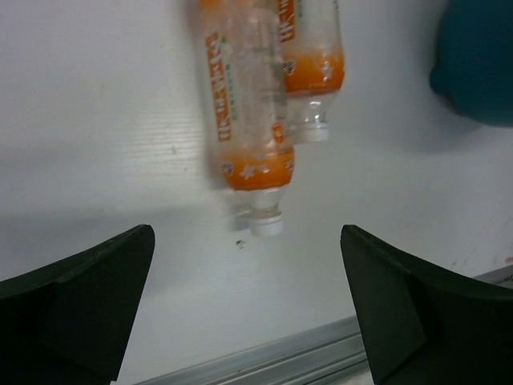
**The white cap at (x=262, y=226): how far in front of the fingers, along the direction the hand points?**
around 2.8 in

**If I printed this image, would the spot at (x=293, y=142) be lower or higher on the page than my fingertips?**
higher

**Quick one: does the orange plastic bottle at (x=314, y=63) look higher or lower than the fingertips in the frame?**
higher

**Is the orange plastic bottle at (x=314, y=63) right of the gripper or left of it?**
right

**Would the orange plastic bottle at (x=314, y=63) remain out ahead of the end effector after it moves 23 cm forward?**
no

